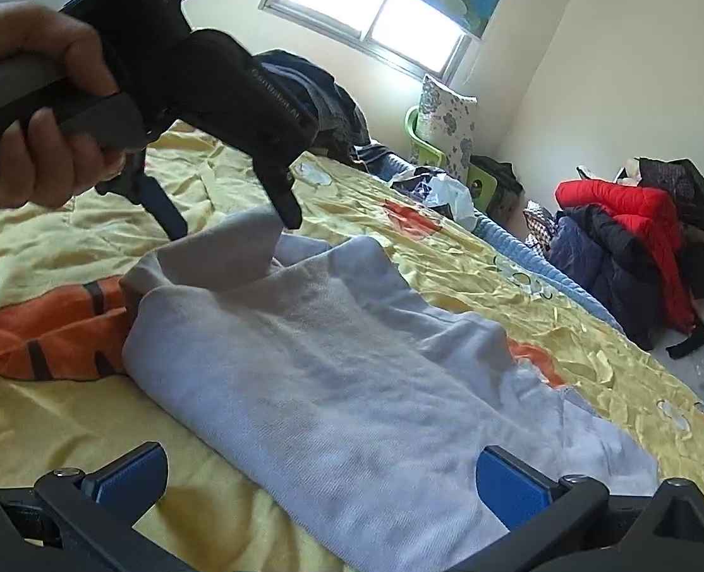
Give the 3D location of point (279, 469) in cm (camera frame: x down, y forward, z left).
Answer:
(6.8, 16.5, 2.7)

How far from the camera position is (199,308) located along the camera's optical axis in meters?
0.200

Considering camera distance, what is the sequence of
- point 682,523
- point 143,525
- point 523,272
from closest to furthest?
1. point 682,523
2. point 143,525
3. point 523,272

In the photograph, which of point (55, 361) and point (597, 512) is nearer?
point (597, 512)

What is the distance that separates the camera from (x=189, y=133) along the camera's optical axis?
1.738ft

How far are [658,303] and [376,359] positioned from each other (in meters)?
1.485

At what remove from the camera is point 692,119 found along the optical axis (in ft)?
5.727

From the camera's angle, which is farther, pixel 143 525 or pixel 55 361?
pixel 55 361

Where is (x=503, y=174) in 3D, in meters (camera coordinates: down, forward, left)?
(-0.651, 2.554, -0.866)

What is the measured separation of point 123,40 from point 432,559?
265 millimetres

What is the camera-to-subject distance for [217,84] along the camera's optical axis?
0.685ft

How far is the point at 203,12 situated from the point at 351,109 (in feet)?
4.750

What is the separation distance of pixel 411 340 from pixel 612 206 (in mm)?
1469

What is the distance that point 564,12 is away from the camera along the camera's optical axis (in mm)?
2442

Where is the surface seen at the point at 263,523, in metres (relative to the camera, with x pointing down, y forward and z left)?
(0.082, 0.147, 0.030)

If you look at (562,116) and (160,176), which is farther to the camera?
(562,116)

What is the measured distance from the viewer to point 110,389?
170 millimetres

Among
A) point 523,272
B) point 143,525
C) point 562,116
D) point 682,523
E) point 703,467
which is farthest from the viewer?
point 562,116

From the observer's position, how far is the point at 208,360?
0.184 metres

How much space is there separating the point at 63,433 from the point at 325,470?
0.101 metres

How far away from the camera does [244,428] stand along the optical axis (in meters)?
0.171

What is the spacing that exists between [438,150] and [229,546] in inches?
81.89

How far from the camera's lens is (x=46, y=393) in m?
0.151
